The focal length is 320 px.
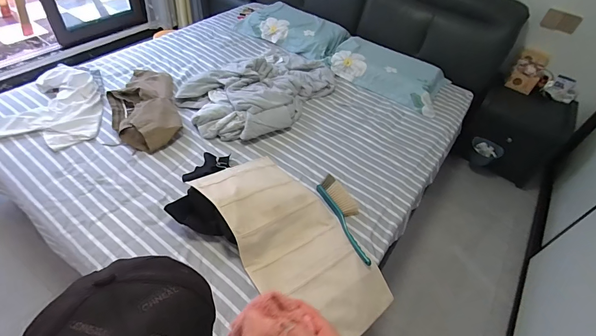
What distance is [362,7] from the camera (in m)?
2.229

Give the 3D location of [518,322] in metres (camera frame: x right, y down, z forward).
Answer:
(0.984, 0.691, 1.441)

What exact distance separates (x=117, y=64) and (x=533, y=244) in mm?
2478

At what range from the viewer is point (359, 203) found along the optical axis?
1.246m

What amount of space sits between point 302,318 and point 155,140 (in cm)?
115.8

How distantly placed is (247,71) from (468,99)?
133.6 centimetres

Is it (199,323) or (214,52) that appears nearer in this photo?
(199,323)

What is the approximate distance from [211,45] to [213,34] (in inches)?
5.32

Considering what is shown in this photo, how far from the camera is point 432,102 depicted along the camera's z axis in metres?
1.779

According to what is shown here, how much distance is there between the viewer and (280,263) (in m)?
1.030

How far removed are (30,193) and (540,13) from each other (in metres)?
2.983

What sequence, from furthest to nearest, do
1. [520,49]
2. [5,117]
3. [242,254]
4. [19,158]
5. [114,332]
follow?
[520,49]
[5,117]
[19,158]
[242,254]
[114,332]

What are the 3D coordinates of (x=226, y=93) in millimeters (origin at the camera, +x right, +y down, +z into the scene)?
(-337, -352, 1529)

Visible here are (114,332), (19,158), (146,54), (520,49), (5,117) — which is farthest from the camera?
(520,49)

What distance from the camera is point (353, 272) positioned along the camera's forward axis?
1044 mm

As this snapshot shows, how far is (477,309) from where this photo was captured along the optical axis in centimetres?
132.7

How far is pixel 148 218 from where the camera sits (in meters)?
1.118

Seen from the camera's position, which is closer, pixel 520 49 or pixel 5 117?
pixel 5 117

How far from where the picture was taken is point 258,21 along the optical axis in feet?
7.205

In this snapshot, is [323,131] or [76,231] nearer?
[76,231]

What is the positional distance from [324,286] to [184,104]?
1.093m

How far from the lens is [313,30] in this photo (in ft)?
7.030

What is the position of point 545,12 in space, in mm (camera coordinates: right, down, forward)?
(1621, -1014, 2109)
